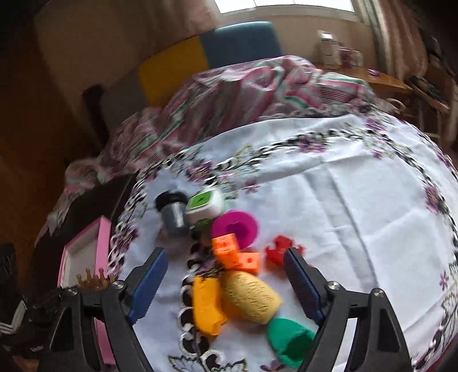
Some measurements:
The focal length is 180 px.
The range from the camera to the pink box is 0.31 meters.
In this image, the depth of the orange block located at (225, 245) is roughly 0.17 meters.
